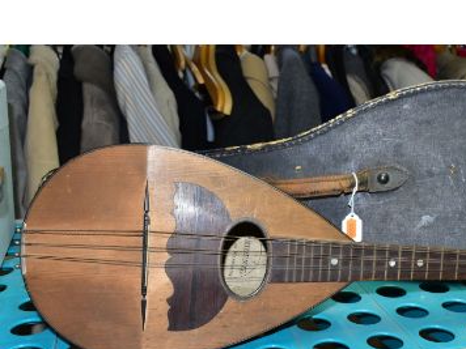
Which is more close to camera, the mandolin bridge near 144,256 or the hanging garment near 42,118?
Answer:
mandolin bridge
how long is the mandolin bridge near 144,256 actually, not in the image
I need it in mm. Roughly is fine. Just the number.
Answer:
139
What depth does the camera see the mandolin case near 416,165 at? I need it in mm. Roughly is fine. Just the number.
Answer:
1062
